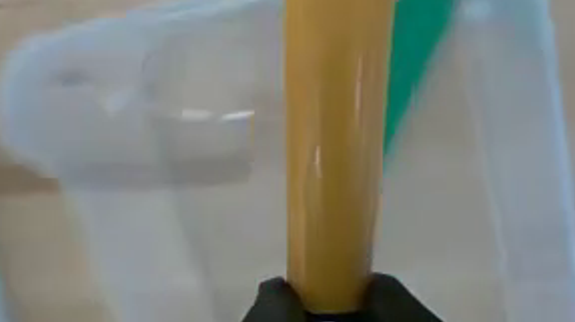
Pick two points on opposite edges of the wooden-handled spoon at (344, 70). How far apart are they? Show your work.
Physical size ≈ 1.5 cm
Edges: (285, 70), (385, 70)
Size in the image = 385 − 285 = 100 px
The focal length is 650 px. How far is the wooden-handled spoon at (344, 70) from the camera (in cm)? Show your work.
Distance = focal length × physical size / size in the image = 650 × 1.5 / 100 = 9.8 cm
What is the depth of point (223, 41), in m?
0.236
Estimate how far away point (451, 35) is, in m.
0.222
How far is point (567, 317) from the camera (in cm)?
24.6
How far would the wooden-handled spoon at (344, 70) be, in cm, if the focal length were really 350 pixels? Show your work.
Distance = focal length × physical size / size in the image = 350 × 1.5 / 100 = 5.2 cm
